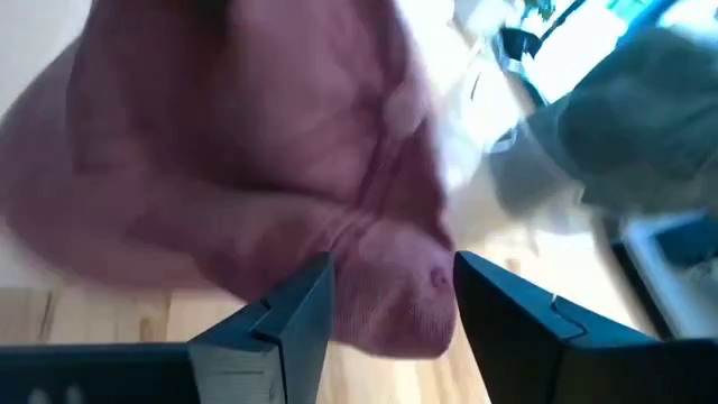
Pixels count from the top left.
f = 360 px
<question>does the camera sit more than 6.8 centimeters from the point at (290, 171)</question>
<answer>yep</answer>
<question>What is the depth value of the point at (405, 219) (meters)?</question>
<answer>That's 0.126 meters.</answer>
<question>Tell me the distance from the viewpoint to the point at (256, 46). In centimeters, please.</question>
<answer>I'd estimate 11.7 centimeters.</answer>
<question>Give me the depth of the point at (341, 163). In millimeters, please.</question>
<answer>The point at (341, 163) sits about 128 millimeters away.</answer>
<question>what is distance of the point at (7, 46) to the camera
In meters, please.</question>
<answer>It's about 0.232 meters away.</answer>
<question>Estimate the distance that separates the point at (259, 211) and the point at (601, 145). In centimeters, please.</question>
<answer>Roughly 30.9 centimeters in a straight line.</answer>
